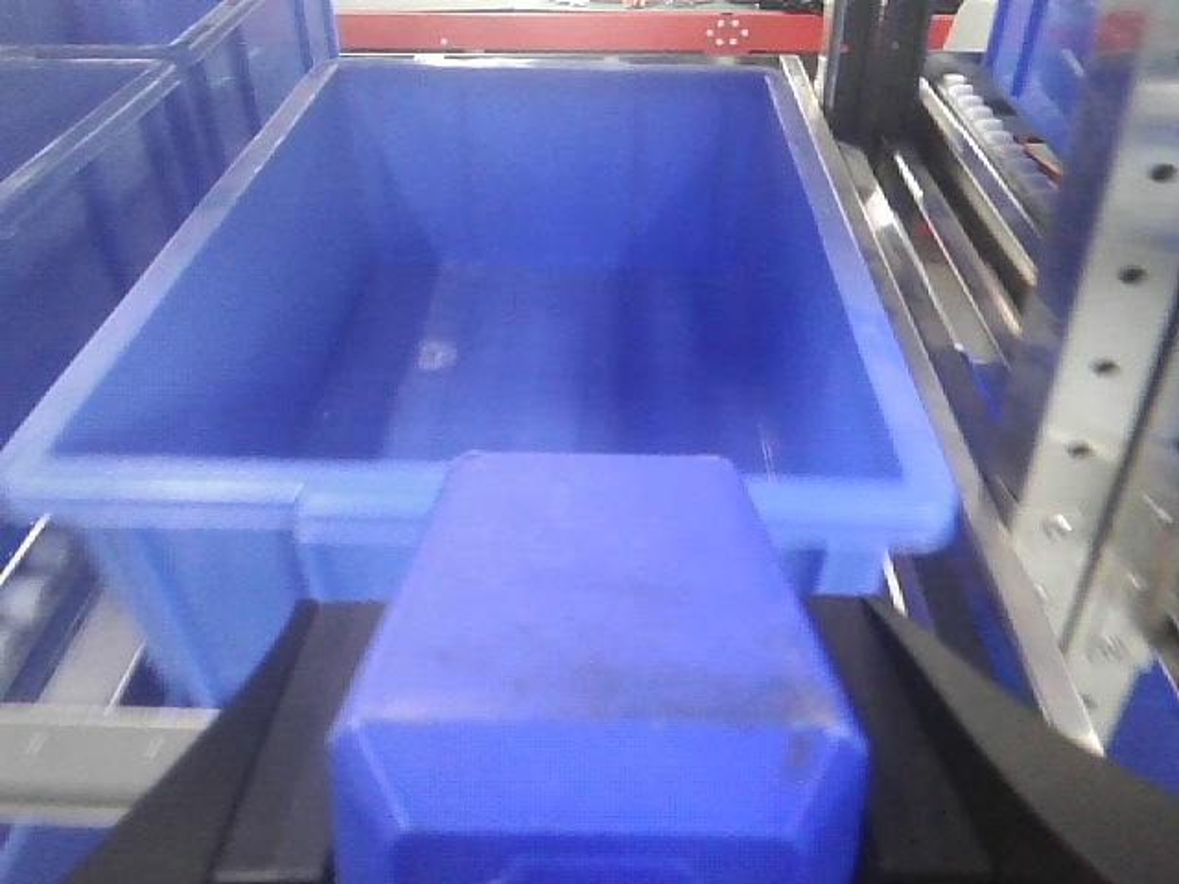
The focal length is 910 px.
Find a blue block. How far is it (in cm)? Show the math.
Pixel: (599, 645)
Endpoints: (360, 668), (829, 668)
Span in the image = 829 - 360 = 469 px
Actual span: about 3.8 cm
Distance from the camera = focal length * actual span / span in the image = 910 * 3.8 / 469 = 7.4 cm
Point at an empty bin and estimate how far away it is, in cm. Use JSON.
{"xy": [111, 463], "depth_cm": 34.5}
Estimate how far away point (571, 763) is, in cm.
6.6
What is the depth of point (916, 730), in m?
0.087
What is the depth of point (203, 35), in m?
0.743
